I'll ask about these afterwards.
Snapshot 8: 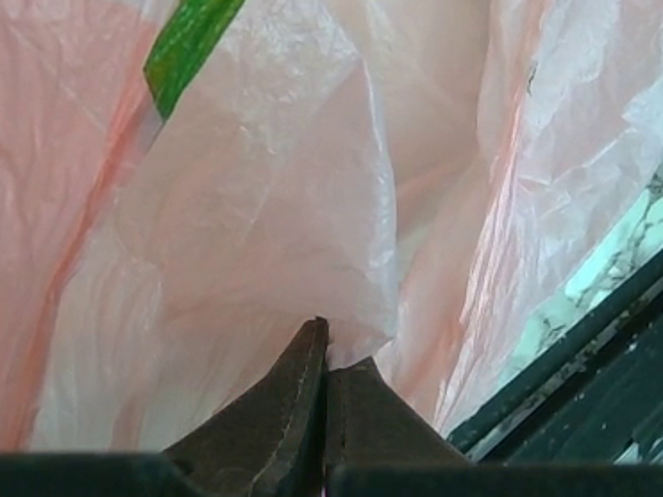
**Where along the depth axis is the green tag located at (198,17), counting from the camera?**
18.1 centimeters

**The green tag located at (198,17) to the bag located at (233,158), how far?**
3.7 centimeters

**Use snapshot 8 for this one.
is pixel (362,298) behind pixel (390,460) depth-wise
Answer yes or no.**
Yes

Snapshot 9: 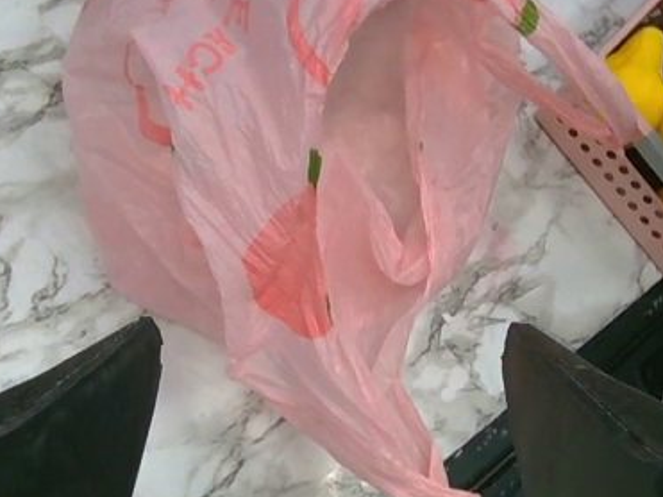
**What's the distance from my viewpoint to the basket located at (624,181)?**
52.0 centimeters

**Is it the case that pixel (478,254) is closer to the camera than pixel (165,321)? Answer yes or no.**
No

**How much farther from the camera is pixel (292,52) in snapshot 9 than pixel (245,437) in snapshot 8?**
21.6 centimeters

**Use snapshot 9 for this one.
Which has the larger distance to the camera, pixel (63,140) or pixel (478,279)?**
Pixel (478,279)

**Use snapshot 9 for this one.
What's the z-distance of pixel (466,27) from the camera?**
42.0 centimeters

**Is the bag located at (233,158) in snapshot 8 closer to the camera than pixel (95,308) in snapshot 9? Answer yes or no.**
Yes

